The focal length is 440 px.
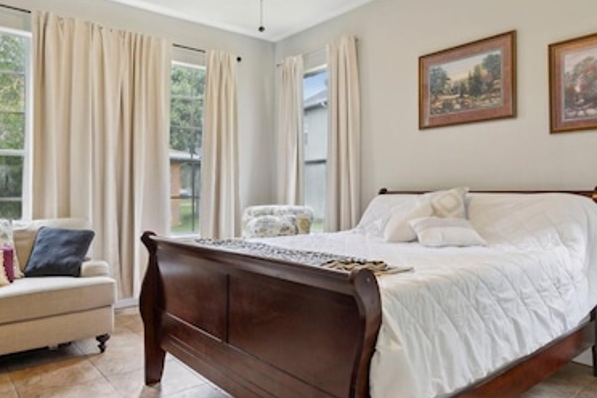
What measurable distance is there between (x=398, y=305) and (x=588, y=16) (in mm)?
2581

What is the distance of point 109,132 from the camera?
3.96 m

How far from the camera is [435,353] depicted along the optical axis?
1.53m

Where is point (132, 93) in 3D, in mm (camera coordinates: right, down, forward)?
(-1596, -1005, 4141)

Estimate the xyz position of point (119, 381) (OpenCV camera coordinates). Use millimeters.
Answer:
(-1069, 1080, 2590)

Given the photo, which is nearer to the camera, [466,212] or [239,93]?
[466,212]

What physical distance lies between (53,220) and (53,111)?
937mm

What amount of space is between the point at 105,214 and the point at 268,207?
5.04 feet

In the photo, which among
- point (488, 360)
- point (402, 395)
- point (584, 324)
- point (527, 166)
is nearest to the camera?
point (402, 395)

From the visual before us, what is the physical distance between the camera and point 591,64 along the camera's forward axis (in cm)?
291

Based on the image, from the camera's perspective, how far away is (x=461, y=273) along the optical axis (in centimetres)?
179

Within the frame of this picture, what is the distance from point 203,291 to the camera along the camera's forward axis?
7.24 ft

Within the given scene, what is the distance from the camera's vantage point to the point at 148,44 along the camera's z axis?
13.9ft

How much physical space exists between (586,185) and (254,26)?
358 centimetres

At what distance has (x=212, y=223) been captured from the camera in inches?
186

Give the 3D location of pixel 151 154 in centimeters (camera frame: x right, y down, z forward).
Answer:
(-147, -44, 432)

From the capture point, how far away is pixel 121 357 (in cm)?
297

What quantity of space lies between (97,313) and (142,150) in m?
1.70

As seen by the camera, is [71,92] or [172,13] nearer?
[71,92]

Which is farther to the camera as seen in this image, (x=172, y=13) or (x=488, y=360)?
(x=172, y=13)

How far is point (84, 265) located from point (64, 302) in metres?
0.37

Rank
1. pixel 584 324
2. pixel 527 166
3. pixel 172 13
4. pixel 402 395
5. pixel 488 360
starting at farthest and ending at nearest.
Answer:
pixel 172 13 → pixel 527 166 → pixel 584 324 → pixel 488 360 → pixel 402 395

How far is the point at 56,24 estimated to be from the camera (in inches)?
145
